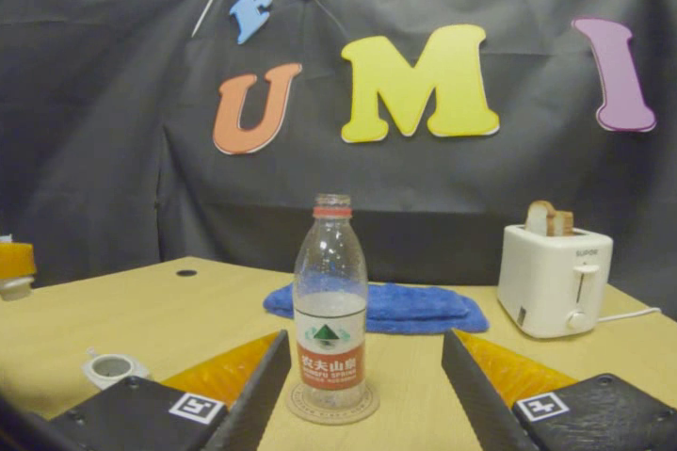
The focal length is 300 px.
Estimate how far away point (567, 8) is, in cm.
46.3
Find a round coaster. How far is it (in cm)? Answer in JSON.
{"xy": [304, 409], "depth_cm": 21.7}
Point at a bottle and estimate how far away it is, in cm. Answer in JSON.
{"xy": [330, 288], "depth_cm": 21.2}
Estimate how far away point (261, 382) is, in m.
0.09
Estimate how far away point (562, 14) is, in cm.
47.2
